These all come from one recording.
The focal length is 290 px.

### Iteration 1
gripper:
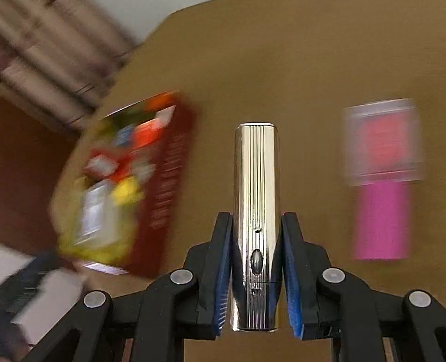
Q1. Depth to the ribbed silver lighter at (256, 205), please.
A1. The depth is 10.9 cm.

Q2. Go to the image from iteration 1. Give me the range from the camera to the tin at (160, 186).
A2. It's 37.4 cm away.


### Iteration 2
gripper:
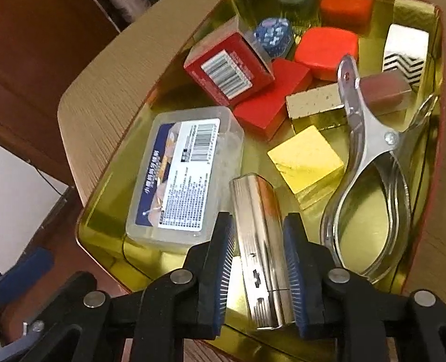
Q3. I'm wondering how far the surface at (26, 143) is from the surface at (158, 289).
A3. Around 106.3 cm, point to point.

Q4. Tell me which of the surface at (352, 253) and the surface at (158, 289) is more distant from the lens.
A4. The surface at (352, 253) is further.

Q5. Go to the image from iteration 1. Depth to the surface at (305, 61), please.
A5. Maybe 36.7 cm.

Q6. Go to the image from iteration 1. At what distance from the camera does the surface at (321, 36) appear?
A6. Roughly 36.6 cm from the viewpoint.

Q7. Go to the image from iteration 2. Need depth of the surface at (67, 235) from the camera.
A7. The camera is 117.6 cm from the surface at (67, 235).

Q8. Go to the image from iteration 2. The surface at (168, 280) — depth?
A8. The surface at (168, 280) sits about 7.9 cm away.

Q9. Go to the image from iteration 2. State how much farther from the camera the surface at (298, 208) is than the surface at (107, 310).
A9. 12.6 cm.

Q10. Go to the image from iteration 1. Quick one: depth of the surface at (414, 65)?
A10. I'd estimate 26.7 cm.

